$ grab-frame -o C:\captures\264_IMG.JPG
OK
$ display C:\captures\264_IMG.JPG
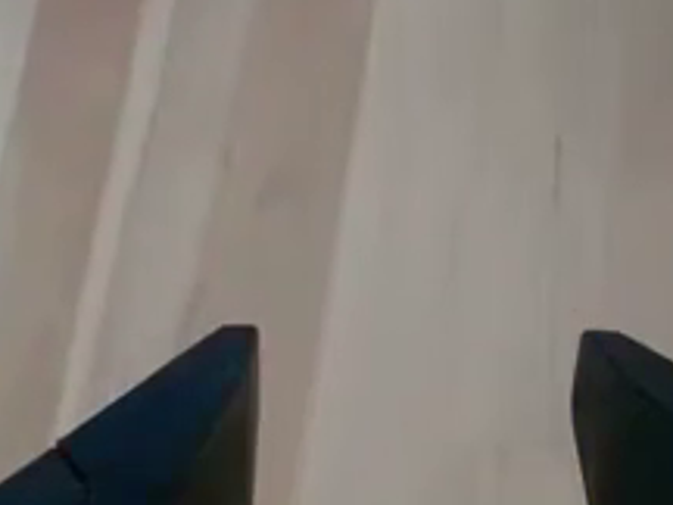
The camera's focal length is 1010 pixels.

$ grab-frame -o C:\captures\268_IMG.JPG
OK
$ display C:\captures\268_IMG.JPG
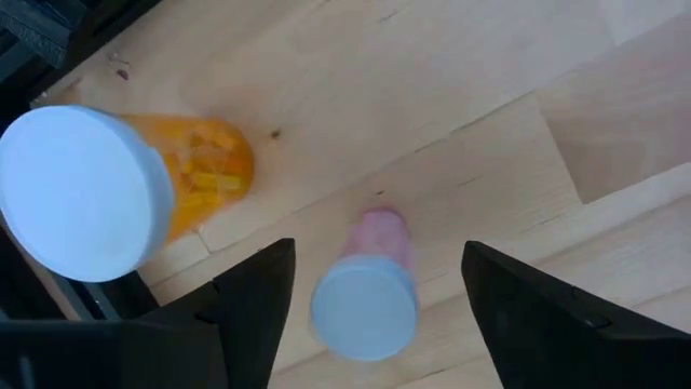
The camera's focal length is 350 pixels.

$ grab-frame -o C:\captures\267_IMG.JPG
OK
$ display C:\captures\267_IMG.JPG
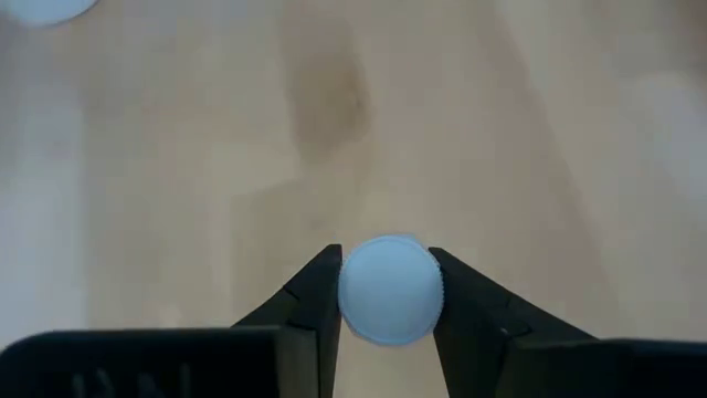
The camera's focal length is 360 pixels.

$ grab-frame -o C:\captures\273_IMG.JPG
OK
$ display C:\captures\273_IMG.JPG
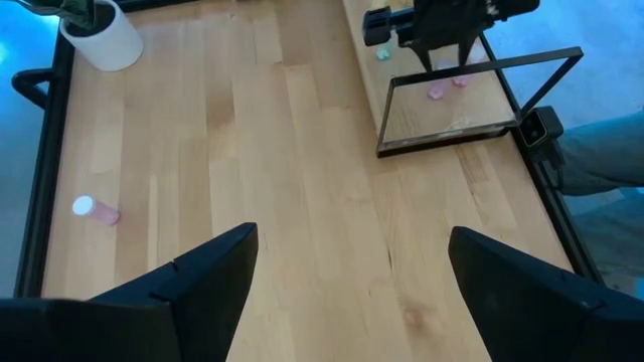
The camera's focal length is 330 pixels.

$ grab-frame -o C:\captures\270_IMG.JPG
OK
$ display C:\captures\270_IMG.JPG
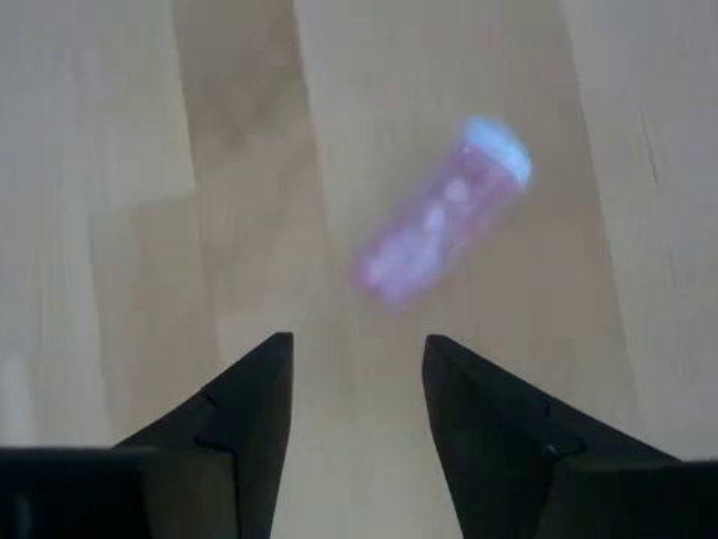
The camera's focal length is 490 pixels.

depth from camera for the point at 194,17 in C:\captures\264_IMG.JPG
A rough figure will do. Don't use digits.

Forty centimetres

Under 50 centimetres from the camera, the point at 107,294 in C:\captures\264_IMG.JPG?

Yes

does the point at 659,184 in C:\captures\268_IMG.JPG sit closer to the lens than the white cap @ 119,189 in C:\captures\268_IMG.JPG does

No

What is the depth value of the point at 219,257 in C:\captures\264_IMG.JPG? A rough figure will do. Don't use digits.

Thirty-seven centimetres

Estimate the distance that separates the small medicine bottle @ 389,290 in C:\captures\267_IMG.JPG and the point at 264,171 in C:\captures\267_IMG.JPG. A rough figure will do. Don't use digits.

Fifteen centimetres

